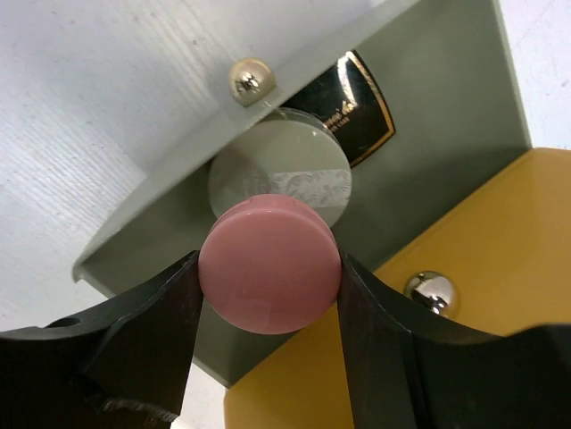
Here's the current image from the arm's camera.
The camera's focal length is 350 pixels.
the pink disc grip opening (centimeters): 5.2
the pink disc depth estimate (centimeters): 12.8
